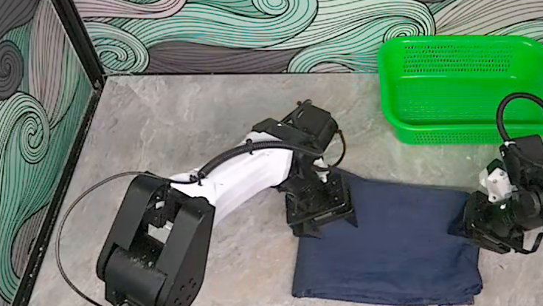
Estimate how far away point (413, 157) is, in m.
1.10
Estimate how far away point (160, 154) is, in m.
1.10
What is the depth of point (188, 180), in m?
0.56
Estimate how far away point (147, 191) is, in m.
0.54
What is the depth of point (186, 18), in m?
1.17
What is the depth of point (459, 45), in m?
1.20
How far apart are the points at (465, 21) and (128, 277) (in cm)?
91.8
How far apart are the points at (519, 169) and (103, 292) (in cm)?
70.4
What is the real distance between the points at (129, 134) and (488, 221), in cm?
75.2
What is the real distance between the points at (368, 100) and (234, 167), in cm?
62.5
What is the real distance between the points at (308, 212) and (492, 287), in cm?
35.4
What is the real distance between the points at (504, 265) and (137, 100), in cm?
84.2
